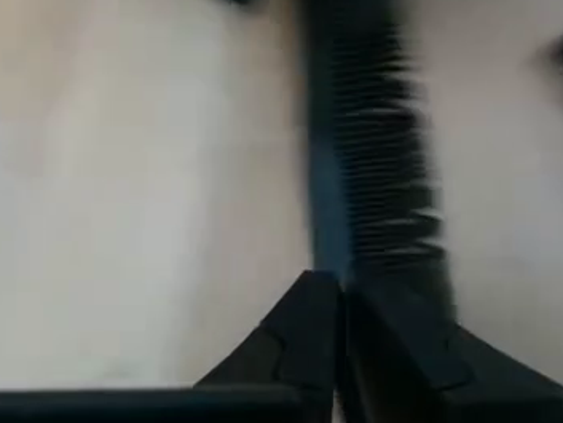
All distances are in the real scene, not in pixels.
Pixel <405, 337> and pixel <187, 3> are 100 mm apart.
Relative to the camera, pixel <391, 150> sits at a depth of 107 mm.
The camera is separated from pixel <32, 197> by 126 mm.
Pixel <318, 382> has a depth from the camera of 61 mm.
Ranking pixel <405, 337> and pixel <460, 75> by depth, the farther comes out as pixel <460, 75>.
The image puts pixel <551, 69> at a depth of 104 mm.
